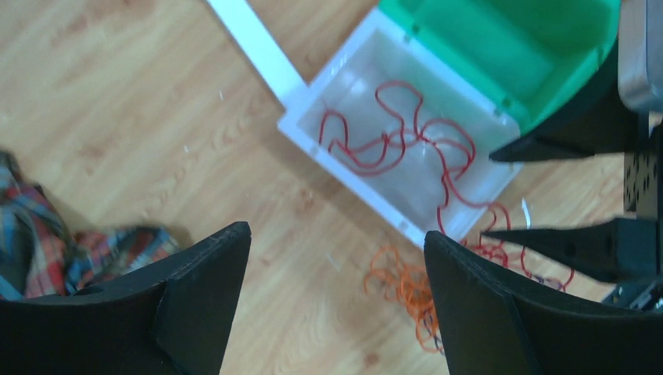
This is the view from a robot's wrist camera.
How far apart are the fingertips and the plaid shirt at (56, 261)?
about 28.1 cm
